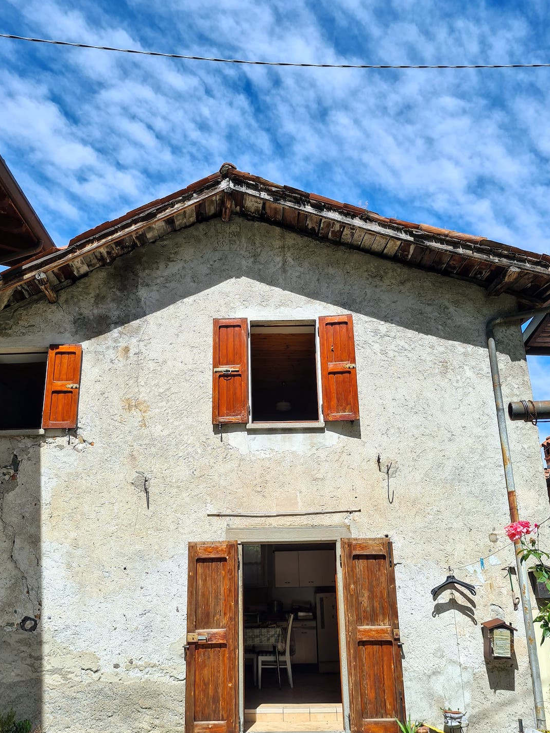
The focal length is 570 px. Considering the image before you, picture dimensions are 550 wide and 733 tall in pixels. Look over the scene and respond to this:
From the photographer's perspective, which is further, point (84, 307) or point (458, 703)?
point (84, 307)

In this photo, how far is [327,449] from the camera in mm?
6787

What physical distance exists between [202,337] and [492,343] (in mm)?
3630

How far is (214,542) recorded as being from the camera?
638 centimetres

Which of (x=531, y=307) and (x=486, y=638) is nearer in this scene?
(x=486, y=638)

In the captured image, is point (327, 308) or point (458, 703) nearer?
point (458, 703)

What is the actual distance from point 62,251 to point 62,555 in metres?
3.62

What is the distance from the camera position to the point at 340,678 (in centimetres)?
888

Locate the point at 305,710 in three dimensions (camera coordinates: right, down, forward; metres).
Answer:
(0.38, 4.24, 6.90)

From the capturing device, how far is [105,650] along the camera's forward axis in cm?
609

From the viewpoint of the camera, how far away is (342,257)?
25.3 ft

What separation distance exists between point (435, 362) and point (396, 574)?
261 cm

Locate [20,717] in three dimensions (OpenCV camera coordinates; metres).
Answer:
(-2.72, 3.75, 5.95)

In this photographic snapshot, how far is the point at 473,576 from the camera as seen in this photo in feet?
20.9

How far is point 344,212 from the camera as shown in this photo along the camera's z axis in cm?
728

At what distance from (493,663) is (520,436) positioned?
257 cm

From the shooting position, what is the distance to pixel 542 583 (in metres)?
6.30

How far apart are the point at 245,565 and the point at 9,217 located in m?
7.43

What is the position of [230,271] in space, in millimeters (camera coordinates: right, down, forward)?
(-580, -1252, 7623)

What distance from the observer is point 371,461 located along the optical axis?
6.75 metres

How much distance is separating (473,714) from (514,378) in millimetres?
3842
